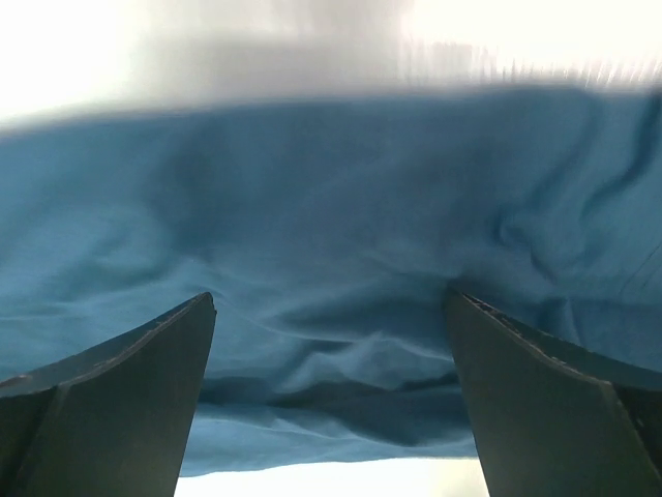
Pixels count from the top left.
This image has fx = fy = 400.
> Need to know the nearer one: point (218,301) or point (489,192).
Point (489,192) is the nearer one.
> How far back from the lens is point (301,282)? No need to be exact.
Depth: 178 mm.
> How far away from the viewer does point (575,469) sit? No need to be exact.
It's about 71 mm away.
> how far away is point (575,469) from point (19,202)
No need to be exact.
Roughly 215 mm in a straight line.
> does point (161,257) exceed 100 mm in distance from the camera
yes
